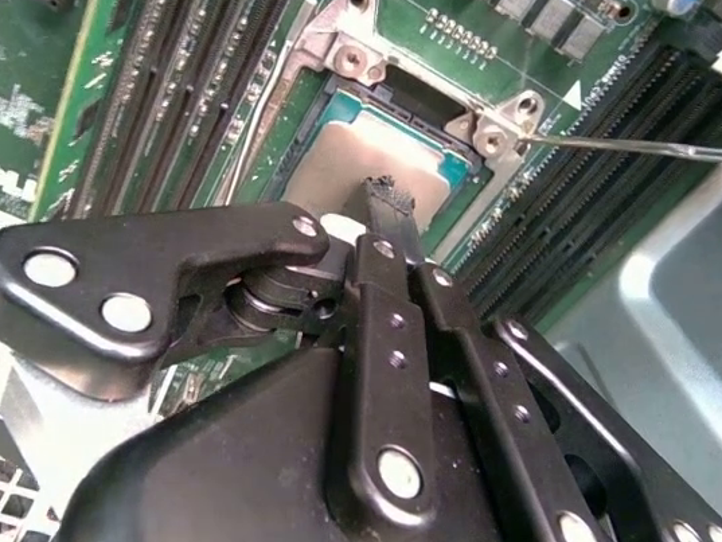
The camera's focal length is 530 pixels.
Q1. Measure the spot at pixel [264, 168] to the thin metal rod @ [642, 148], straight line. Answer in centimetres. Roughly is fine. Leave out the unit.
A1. 10

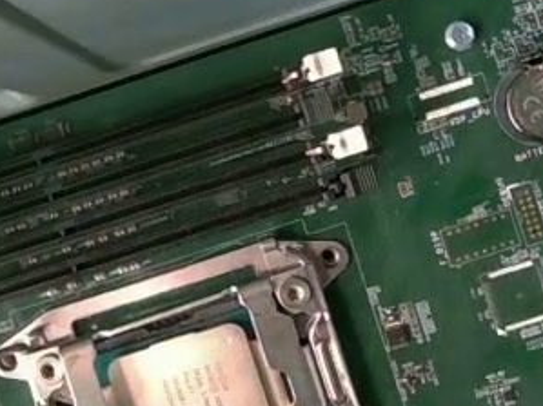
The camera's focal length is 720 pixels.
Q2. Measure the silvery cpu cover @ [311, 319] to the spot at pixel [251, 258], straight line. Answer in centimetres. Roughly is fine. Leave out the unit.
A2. 2

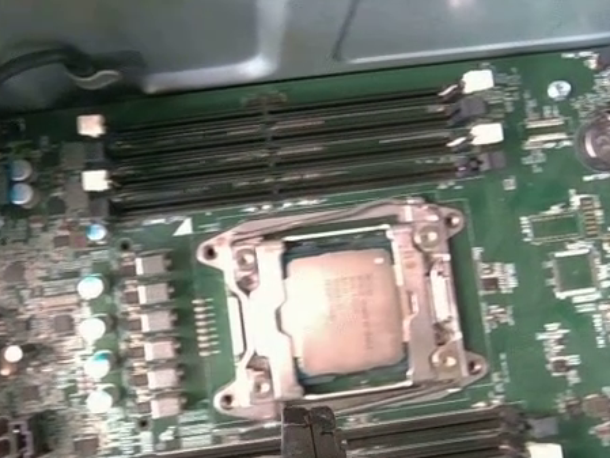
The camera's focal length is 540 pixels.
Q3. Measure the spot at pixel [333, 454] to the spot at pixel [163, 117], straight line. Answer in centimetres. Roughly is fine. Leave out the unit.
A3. 14

